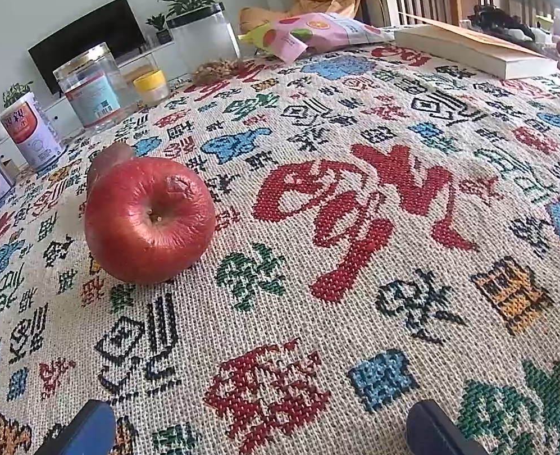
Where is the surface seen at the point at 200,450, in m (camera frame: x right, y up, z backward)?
(-0.029, -0.081, -0.106)

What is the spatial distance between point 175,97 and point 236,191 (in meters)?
0.315

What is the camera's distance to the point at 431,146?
22.4 centimetres

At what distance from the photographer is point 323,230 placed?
182 mm

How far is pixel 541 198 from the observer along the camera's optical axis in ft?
0.544

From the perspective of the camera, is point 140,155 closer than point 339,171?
No

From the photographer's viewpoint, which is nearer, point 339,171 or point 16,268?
point 339,171

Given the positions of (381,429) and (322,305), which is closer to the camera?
(381,429)

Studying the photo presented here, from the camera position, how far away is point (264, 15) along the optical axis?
6.023 ft

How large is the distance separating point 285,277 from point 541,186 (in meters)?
0.174

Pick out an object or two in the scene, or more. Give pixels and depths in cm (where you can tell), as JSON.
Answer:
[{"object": "book", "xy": [478, 51], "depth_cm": 32.5}, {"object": "red apple", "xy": [150, 220], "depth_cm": 15.6}, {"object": "patterned tablecloth", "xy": [366, 265], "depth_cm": 15.8}, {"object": "brown sweet potato", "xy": [108, 167]}]

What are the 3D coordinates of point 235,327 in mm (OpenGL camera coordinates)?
(-20, -44, -147)

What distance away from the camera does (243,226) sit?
0.199m

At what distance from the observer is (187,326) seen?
0.153 meters

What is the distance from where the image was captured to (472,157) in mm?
205

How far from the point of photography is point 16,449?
0.375 feet

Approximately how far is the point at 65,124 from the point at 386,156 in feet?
9.436

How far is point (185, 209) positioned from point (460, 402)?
0.471ft
